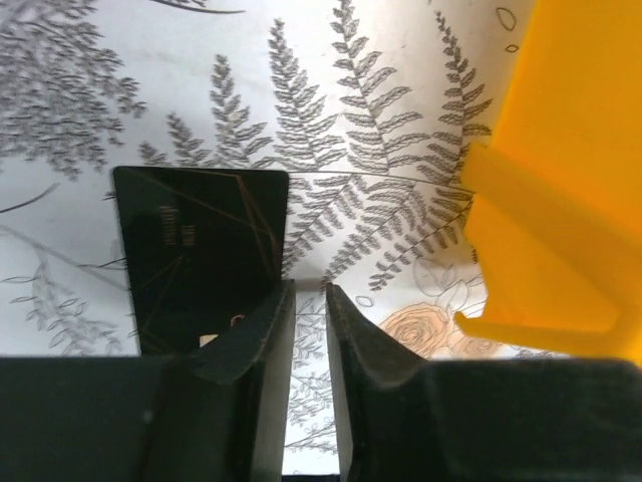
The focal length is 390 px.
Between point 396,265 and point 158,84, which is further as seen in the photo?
point 396,265

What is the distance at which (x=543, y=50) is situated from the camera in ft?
0.368

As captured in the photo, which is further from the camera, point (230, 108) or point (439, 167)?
point (439, 167)

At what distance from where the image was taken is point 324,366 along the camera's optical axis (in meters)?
0.181

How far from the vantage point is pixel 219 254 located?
13.8 centimetres

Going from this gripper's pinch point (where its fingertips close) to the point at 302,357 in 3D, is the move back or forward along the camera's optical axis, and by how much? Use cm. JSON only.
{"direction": "forward", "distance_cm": 2.5}

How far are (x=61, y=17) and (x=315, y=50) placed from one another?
0.063m

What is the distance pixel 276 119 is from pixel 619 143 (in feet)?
0.283

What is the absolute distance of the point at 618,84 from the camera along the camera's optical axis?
88mm

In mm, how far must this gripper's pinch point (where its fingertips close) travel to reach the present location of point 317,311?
16

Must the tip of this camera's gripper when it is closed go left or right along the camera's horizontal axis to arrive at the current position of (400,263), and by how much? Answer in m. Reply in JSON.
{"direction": "right", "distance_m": 0.037}

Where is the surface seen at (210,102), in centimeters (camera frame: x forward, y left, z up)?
(11.1, 2.9, 4.0)

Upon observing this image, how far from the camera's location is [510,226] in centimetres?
12.1

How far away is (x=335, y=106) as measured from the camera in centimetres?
11.9

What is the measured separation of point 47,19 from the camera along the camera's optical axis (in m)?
0.093

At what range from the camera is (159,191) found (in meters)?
0.121

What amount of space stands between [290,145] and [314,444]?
0.548ft

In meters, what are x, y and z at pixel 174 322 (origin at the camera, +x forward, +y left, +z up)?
(0.149, 0.053, -0.030)

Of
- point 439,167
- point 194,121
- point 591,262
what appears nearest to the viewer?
point 591,262

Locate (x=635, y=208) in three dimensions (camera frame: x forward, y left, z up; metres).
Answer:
(0.082, -0.068, 0.008)

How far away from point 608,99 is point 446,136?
4.8 centimetres

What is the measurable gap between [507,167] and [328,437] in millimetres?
167

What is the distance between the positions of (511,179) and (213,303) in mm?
110

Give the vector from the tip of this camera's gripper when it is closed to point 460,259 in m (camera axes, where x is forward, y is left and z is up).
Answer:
(0.014, -0.063, 0.012)

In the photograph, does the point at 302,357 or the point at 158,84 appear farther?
the point at 302,357

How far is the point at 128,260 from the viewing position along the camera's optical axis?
0.132 m

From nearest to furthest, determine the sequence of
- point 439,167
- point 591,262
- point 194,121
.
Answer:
point 591,262
point 194,121
point 439,167
